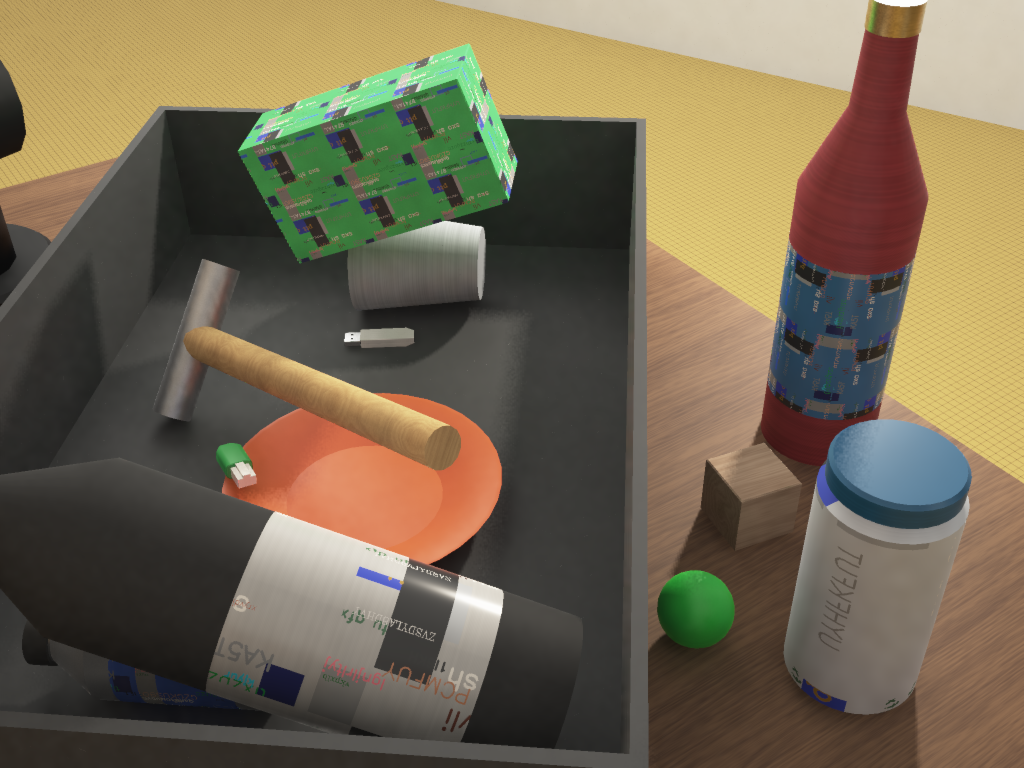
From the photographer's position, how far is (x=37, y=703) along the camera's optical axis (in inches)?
24.65

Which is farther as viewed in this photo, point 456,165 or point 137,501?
point 456,165

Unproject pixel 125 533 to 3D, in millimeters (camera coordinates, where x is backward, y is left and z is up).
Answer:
(-506, 168, -65)

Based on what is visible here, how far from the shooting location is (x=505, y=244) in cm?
100.2

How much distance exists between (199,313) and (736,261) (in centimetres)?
179.5

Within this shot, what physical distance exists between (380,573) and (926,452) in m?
0.26

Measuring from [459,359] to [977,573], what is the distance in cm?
38.6

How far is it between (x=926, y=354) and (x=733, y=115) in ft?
3.53

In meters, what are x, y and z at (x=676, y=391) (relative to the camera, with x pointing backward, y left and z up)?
(-0.841, -0.119, -0.005)

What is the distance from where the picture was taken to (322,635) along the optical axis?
50.8 centimetres

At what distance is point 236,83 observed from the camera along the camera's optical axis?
3218 mm

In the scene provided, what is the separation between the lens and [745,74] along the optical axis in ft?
10.57

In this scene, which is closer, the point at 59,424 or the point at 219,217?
the point at 59,424

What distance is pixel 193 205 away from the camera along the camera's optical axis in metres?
1.01

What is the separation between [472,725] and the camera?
513mm

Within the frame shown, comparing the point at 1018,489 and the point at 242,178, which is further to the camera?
the point at 242,178

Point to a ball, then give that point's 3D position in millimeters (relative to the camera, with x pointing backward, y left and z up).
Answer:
(695,609), at (-628, -99, -122)

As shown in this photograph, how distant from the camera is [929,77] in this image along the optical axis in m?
2.98

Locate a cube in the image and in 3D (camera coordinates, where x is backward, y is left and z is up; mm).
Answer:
(750, 496), at (-691, -142, -67)
